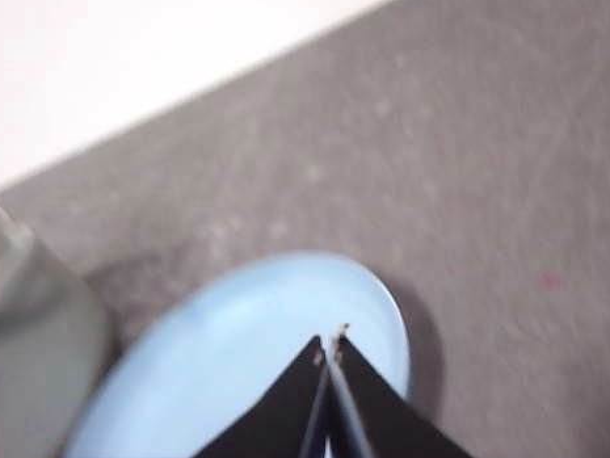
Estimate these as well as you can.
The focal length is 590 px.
**Estimate how far from the lens the blue plate @ x=202, y=372 is.**
about 35.5 centimetres

**What distance separates the point at x=505, y=423 from the camera?**
about 24.1 centimetres

**distance from camera to the point at x=231, y=127?**
about 65.0 centimetres

**Depth to the point at x=156, y=184, please.**
about 63.5 centimetres

**What's the depth to the point at x=207, y=344?**
about 36.7 centimetres

**The point at x=383, y=247 is less than 80 centimetres from camera, true?**
yes

**I need to know which is nearer the camera, the point at x=180, y=214 or the point at x=177, y=122.**
the point at x=180, y=214

**Straight-line distance, the point at x=505, y=423 to the blue plate @ x=202, y=372?**
about 18.4 centimetres

